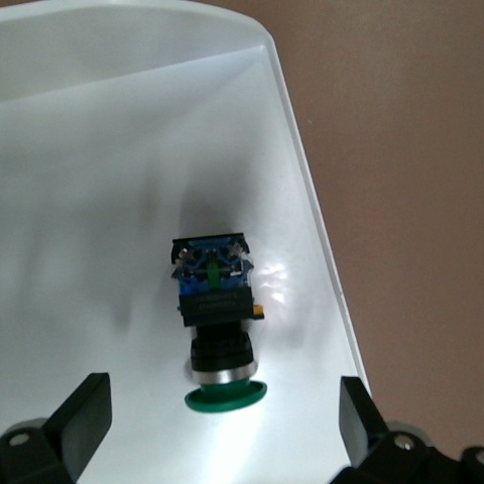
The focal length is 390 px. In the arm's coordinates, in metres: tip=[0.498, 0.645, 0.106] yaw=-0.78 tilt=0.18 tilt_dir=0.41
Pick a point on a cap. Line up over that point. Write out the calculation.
Cap: at (226, 396)
Going straight down, the gripper lands at: (228, 373)
Error right in the image: about -0.001 m
Error up in the image: about -0.012 m
Image right, in the arm's axes = (cos(yaw), sin(yaw)) = (cos(-0.78), sin(-0.78)) = (0.711, -0.703)
Image up, in the arm's axes = (-sin(yaw), cos(yaw)) = (0.703, 0.711)
Move = error right * image right + error up * image up = -0.001 * (0.711, -0.703) + (-0.012) * (0.703, 0.711) = (-0.009, -0.008) m
Goal = tip + move = (0.498, 0.645) + (-0.009, -0.008) = (0.489, 0.637) m
Distance to move = sqrt((-0.009)^2 + (-0.008)^2) = 0.012 m
Lined up already (within 0.02 m)? 0.012 < 0.02, so yes
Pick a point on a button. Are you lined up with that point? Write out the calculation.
Button: at (216, 313)
Going straight down, the gripper lands at: (228, 373)
Error right in the image: about -0.006 m
Error up in the image: about 0.028 m
Image right, in the arm's axes = (cos(yaw), sin(yaw)) = (cos(-0.78), sin(-0.78)) = (0.711, -0.703)
Image up, in the arm's axes = (-sin(yaw), cos(yaw)) = (0.703, 0.711)
Move = error right * image right + error up * image up = -0.006 * (0.711, -0.703) + 0.028 * (0.703, 0.711) = (0.015, 0.024) m
Goal = tip + move = (0.498, 0.645) + (0.015, 0.024) = (0.513, 0.669) m
Distance to move = sqrt(0.015^2 + 0.024^2) = 0.028 m
Lined up (within 0.02 m)? 0.028 >= 0.02, so no
